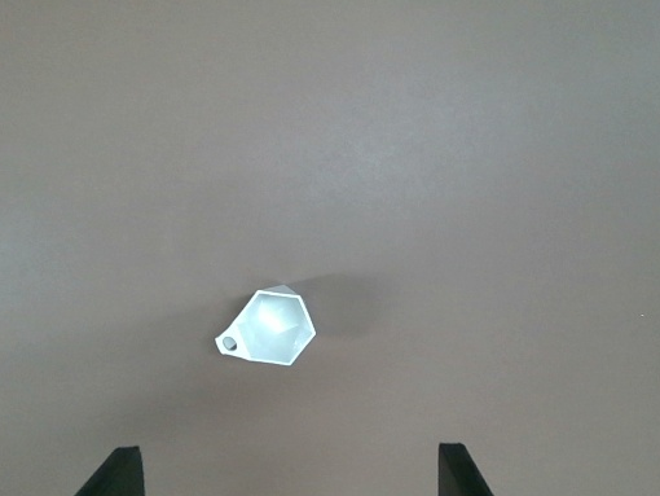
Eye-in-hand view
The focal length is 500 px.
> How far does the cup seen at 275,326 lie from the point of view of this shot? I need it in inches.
23.8
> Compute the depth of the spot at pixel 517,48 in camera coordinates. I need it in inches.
24.0
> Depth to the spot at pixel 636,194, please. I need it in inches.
24.5
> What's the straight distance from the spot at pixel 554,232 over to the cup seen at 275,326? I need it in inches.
14.4
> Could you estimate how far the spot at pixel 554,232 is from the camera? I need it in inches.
24.6
